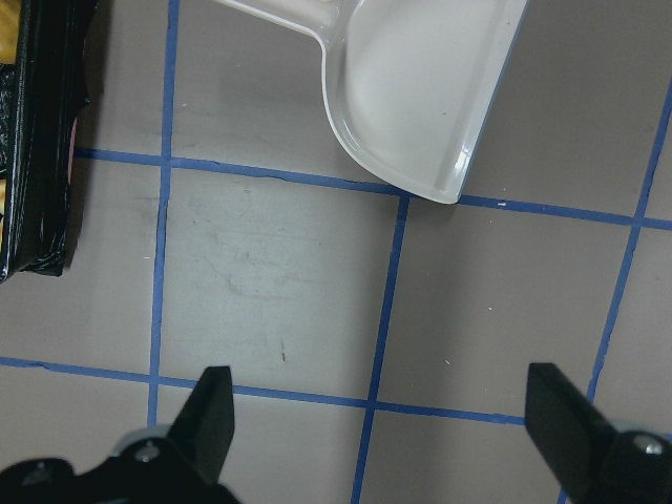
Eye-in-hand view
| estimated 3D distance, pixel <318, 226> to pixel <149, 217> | 171 mm |
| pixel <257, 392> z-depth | 538 mm |
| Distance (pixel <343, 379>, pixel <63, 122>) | 371 mm |
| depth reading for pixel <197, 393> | 122 mm |
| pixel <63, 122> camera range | 437 mm |
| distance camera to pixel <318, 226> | 498 mm |
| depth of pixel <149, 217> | 495 mm |
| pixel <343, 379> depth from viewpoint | 536 mm |
